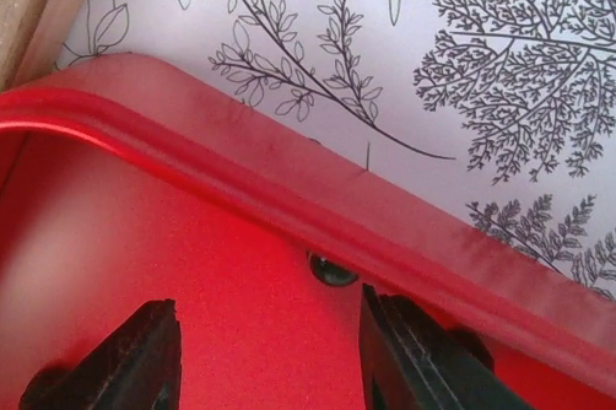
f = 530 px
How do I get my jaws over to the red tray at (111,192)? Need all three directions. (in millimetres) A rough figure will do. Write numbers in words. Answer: Left forty-one millimetres, up seven millimetres, forward thirty-six millimetres.
